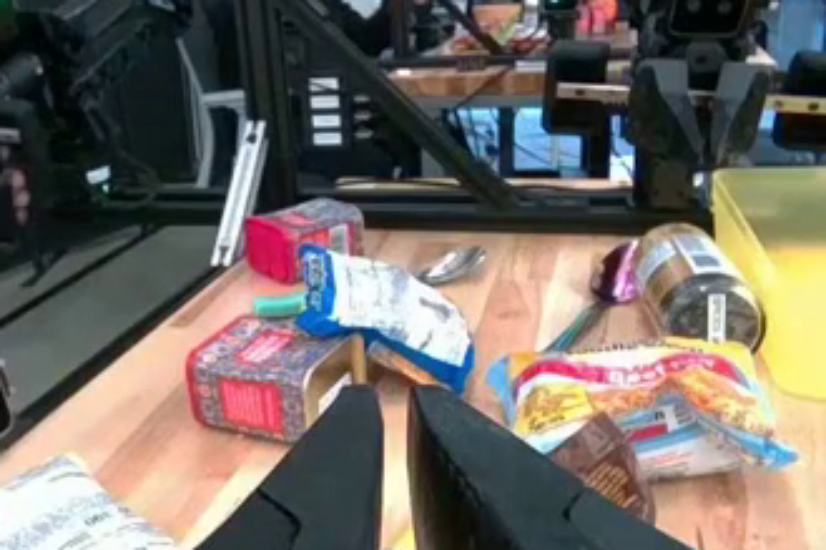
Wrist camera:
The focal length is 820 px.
Panning which way, right or left, would carry the brown snack bag at (593, 455) out of view before it ever reaches the centre? Answer: Left
After exchanging the two side halves of this picture, would the right half contain the ramen packet at (676, 388)? Answer: No
